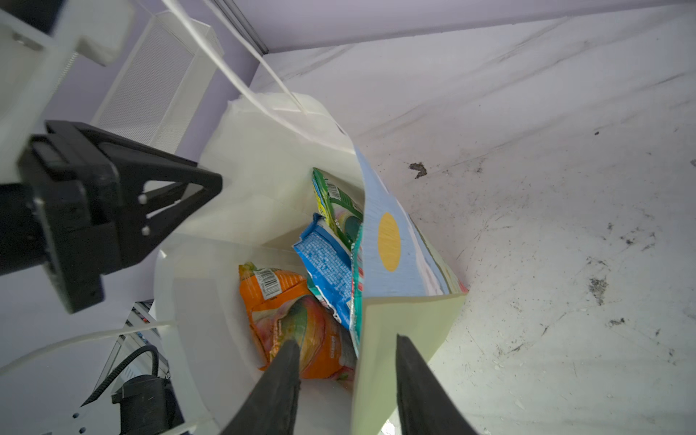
the small blue packet @ [320, 248] side-to-side offset from the jaws: left by 2 centimetres
forward reach from fingertips to the green packet @ [342, 213]: 15 centimetres
remaining stroke from the gripper tips to the small blue packet @ [320, 248]: 12 centimetres
